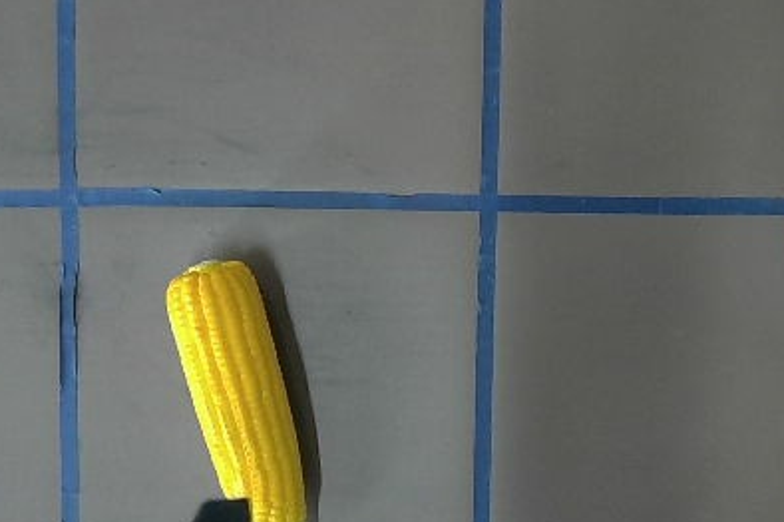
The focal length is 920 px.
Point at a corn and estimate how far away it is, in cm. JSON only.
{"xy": [217, 313], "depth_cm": 48.7}
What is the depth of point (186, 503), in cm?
54.0
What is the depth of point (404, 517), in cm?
53.8
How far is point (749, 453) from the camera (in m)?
0.533
